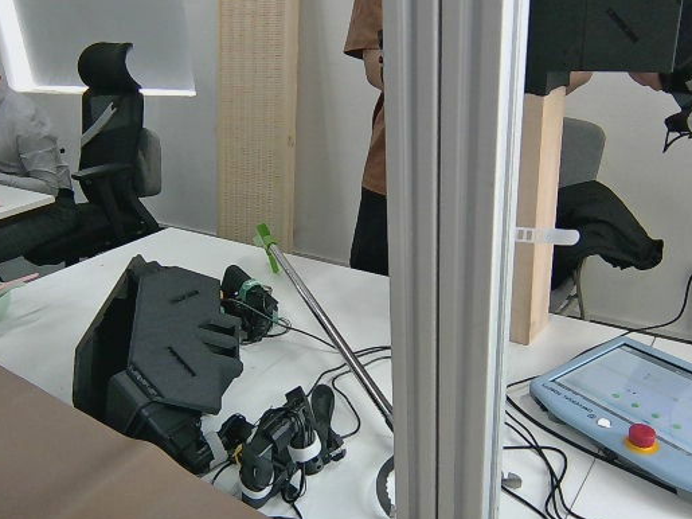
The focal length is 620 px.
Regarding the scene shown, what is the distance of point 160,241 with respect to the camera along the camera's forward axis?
153.5 cm

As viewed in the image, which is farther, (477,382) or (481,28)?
(477,382)

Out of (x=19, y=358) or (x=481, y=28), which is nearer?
(x=481, y=28)

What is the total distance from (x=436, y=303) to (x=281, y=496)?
463 millimetres

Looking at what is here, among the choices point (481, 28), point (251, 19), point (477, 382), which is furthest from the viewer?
point (251, 19)

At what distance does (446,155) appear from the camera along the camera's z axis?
0.30 m

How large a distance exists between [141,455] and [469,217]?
48.7 cm

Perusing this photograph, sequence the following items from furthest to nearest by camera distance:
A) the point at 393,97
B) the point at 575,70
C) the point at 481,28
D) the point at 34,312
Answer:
the point at 34,312, the point at 575,70, the point at 393,97, the point at 481,28

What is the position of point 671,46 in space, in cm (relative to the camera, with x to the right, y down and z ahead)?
(38.8, -25.4, 75.2)

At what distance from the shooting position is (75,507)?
59.0 centimetres

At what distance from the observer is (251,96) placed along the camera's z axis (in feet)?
8.56

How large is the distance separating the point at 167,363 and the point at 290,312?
15.97 inches

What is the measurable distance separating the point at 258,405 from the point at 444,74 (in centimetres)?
69.3

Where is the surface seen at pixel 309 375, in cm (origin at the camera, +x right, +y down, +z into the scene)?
(-5.6, 18.0, 96.0)

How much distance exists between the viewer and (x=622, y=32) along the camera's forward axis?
0.78 meters

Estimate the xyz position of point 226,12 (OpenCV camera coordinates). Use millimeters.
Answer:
(-490, -1010, 2542)

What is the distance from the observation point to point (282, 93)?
2549mm

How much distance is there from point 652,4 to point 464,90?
23.51 inches

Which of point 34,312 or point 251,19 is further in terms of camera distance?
point 251,19

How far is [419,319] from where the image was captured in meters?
0.35

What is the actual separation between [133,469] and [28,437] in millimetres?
156

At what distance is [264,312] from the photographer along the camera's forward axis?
1045mm

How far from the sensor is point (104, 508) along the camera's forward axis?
1.921ft
